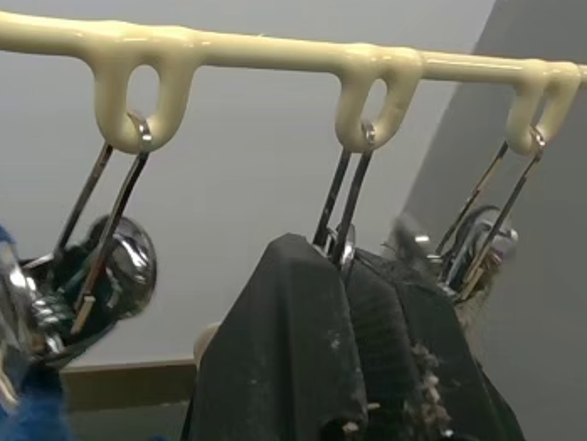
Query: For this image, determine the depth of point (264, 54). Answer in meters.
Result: Maybe 0.089 meters.
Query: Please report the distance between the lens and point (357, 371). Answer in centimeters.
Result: 6.6 centimeters or so.
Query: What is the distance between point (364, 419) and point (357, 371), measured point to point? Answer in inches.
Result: Around 0.2 inches, point to point.
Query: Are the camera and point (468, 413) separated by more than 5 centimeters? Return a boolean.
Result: true
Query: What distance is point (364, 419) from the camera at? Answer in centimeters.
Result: About 6.2 centimeters from the camera.
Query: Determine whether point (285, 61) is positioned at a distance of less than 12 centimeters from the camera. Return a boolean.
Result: true
